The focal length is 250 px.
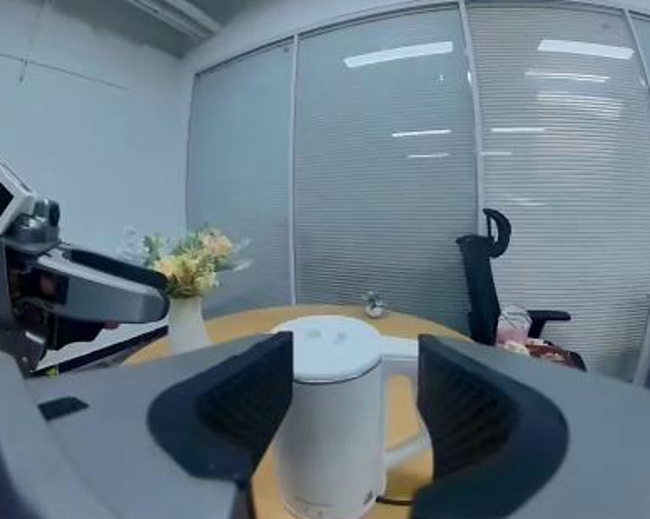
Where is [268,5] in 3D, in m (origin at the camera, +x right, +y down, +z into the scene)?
(-0.517, -1.879, 1.325)

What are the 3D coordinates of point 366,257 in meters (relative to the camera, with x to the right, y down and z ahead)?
(0.226, -0.006, 1.366)

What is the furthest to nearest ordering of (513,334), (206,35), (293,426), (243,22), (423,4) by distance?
(206,35) → (243,22) → (423,4) → (513,334) → (293,426)

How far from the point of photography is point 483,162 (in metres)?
1.000

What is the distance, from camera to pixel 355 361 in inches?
9.22

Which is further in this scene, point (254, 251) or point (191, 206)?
point (191, 206)

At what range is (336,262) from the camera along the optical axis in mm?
1453

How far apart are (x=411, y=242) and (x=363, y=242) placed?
10.39 inches

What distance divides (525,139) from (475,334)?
946mm

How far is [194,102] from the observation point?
5.767 ft

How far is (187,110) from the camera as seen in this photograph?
179.1cm

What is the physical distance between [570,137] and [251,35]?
7.240 feet

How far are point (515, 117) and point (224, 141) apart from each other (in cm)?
185.9

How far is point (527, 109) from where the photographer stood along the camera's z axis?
0.840 m

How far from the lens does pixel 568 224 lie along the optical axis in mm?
872

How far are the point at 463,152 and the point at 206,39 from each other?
233.1cm

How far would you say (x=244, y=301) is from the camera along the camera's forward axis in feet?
6.022

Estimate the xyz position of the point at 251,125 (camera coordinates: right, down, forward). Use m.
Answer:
(-0.524, -0.882, 1.539)

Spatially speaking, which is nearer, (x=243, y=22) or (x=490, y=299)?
(x=490, y=299)

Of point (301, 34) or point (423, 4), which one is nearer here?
point (423, 4)

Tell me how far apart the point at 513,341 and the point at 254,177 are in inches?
65.09

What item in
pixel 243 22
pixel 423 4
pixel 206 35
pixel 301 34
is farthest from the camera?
pixel 206 35

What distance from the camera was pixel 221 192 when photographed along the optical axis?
5.750 feet
